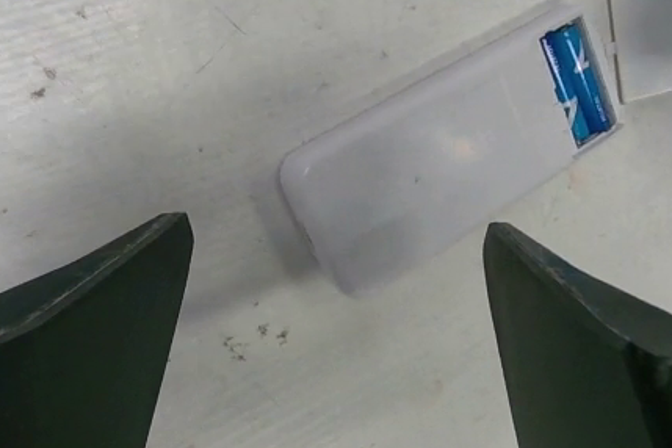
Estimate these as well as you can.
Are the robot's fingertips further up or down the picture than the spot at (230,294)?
Up.
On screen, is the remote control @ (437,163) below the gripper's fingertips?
No.
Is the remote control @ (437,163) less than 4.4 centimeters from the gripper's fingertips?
No.
